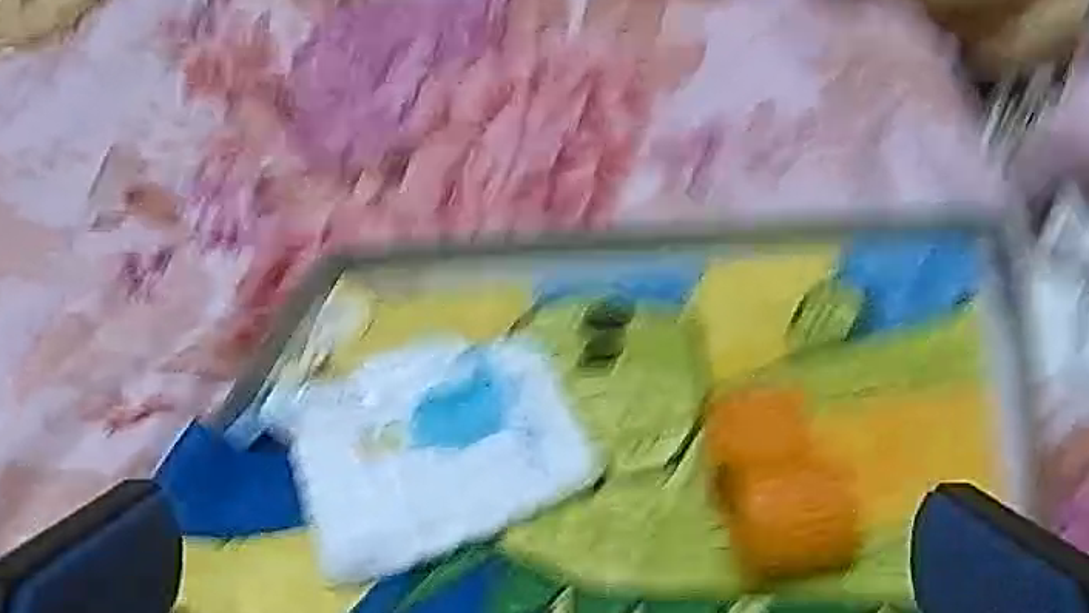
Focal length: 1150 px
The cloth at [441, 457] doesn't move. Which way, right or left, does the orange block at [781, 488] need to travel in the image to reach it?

left

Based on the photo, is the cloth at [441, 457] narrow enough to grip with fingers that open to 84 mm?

no

